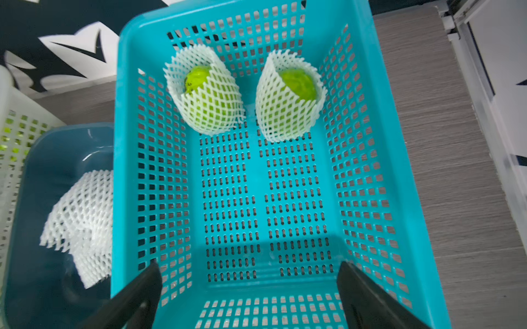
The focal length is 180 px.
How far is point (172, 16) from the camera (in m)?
0.201
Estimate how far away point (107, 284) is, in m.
0.274
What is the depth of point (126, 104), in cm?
19.1
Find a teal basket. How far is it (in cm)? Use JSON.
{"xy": [249, 215], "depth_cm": 26.1}
